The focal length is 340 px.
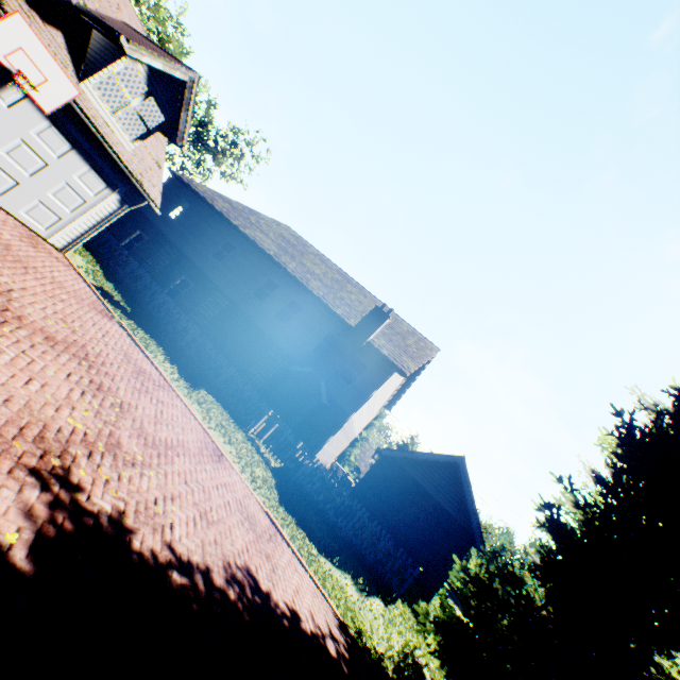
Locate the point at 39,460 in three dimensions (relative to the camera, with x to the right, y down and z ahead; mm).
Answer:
(-3324, 1336, 3766)

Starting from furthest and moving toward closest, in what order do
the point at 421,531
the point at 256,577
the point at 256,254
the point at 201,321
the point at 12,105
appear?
the point at 256,254 → the point at 201,321 → the point at 421,531 → the point at 12,105 → the point at 256,577

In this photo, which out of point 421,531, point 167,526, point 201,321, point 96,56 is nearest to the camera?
point 167,526

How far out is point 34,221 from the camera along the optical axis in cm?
1053

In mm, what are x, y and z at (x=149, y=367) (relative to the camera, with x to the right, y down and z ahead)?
(-5526, 785, 9852)

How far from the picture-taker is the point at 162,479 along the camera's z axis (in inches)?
223

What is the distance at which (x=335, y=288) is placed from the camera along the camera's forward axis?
21766mm

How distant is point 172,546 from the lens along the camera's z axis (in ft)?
15.2

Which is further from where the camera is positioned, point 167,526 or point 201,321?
point 201,321

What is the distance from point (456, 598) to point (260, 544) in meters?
63.2

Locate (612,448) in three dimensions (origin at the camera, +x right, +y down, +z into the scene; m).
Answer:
(8.74, 3.49, 10.90)

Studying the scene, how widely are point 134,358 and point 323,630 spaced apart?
312 inches

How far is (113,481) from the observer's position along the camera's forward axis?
15.0ft

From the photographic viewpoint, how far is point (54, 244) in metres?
11.3

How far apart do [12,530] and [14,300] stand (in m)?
4.95

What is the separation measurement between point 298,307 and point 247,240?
5.53 meters

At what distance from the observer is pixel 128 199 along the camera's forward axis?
12094mm

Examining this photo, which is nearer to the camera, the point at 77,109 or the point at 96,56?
the point at 77,109

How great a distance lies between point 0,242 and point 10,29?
182 inches

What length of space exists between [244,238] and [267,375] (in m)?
8.99

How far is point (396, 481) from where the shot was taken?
1571 cm

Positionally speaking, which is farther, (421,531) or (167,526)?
(421,531)

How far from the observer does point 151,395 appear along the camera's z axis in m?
8.19
